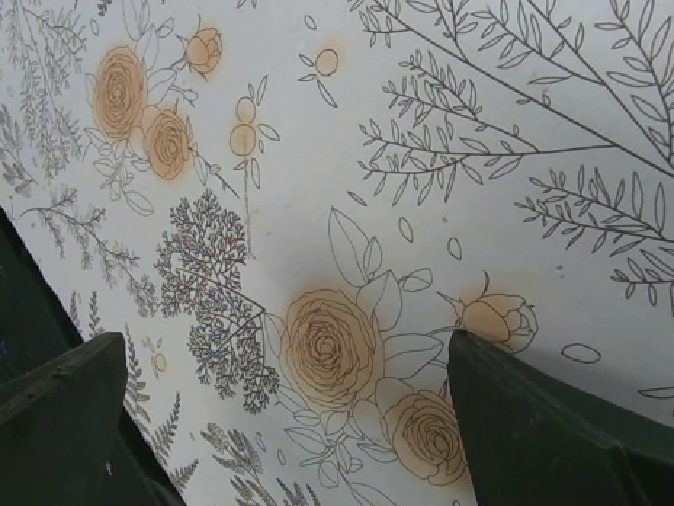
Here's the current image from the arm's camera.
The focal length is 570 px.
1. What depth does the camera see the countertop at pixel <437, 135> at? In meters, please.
Approx. 0.156 meters.
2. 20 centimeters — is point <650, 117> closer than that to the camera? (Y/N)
Y.
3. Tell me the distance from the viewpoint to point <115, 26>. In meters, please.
Approx. 0.240 meters.
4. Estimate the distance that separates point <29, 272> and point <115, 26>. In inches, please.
Approx. 5.8 inches.
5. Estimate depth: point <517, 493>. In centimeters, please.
Approx. 10.4 centimeters.
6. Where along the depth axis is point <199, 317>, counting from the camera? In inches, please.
Approx. 8.6 inches.
